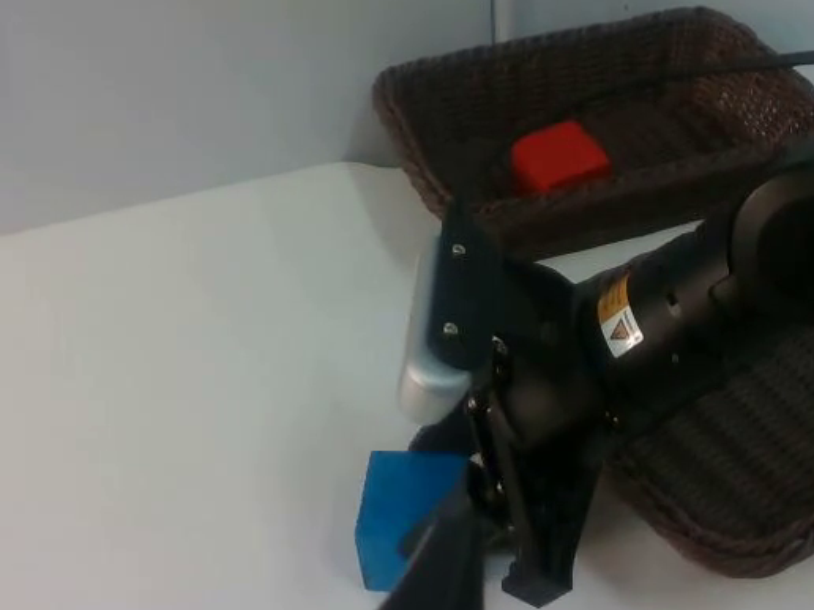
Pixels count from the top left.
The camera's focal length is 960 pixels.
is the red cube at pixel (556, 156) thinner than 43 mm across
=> no
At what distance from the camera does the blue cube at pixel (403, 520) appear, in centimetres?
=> 44.1 cm
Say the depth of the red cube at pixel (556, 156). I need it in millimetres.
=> 632 mm
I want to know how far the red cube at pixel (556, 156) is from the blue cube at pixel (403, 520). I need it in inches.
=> 11.3 in
